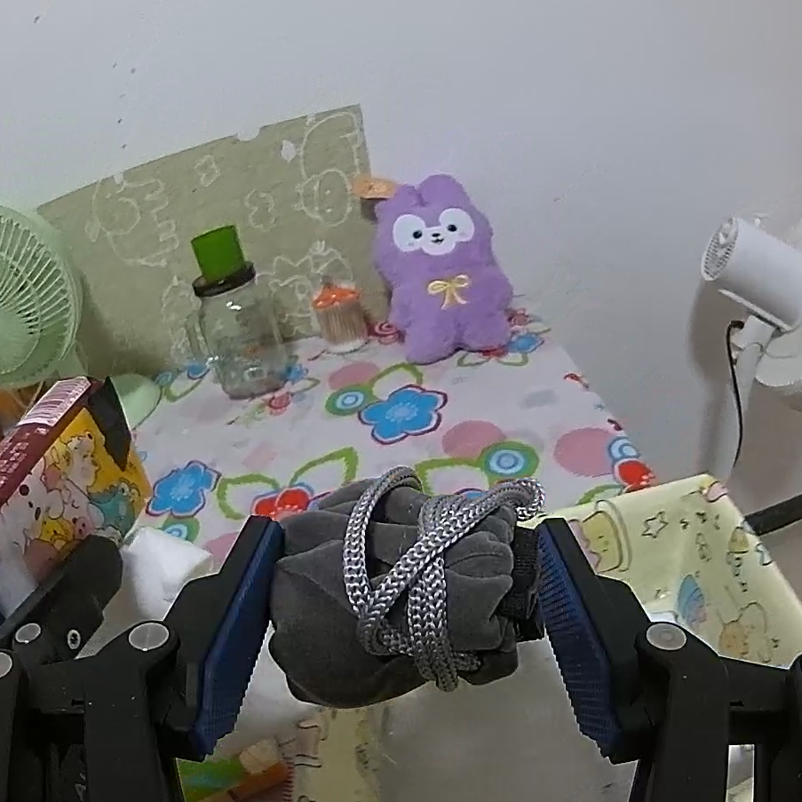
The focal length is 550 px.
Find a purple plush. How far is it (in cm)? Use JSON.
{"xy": [441, 271], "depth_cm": 57.2}
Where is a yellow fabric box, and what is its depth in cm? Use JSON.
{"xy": [730, 582], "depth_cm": 20.1}
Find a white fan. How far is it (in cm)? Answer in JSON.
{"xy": [801, 306], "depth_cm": 55.0}
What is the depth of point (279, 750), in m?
0.232
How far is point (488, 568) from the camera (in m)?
0.097
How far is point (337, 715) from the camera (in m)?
0.186
